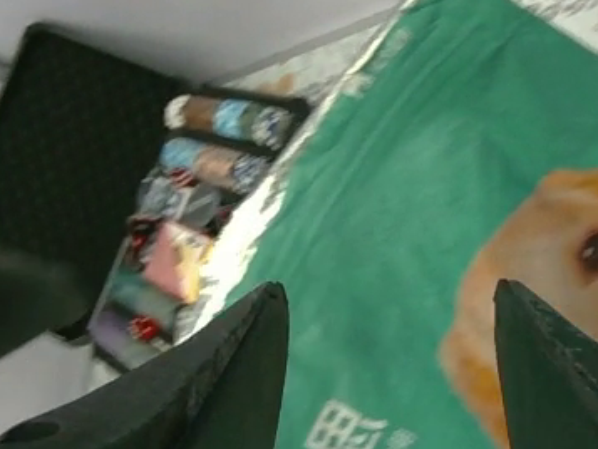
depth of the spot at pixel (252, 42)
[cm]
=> About 86.4 centimetres
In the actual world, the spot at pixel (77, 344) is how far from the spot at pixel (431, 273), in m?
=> About 0.718 metres
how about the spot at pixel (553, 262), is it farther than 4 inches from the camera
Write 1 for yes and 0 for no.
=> 1
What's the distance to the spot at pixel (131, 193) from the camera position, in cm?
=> About 87.0 centimetres
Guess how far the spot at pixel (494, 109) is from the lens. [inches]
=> About 7.5 inches
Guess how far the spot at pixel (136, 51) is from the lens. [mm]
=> About 918 millimetres
